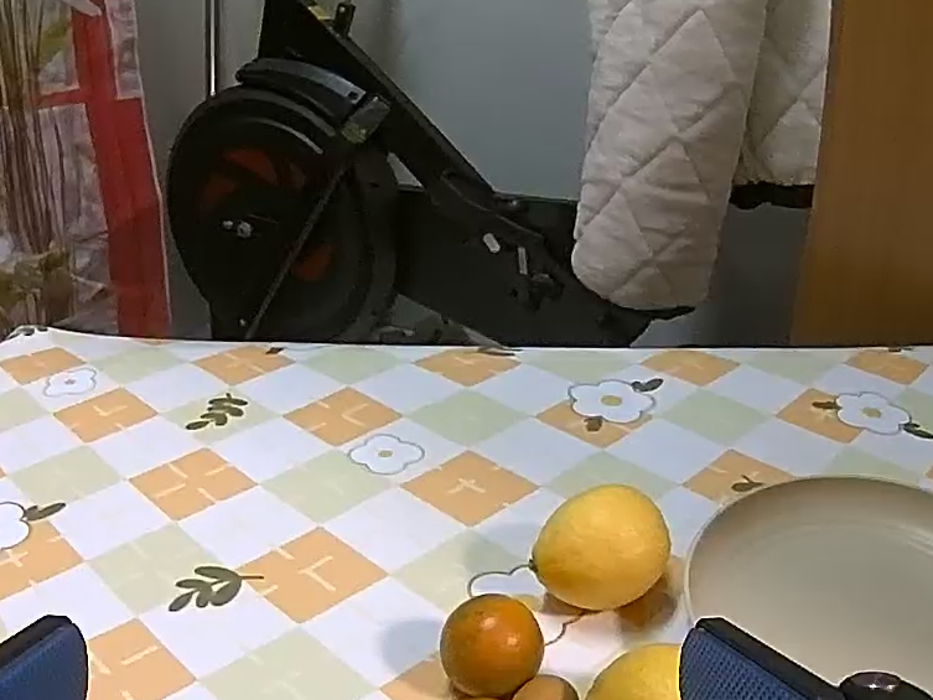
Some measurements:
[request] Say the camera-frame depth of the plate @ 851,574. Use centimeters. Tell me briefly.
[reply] Depth: 41.6 cm.
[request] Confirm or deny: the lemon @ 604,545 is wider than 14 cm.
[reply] No
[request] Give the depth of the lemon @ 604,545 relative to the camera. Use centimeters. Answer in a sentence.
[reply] That's 39.8 cm.
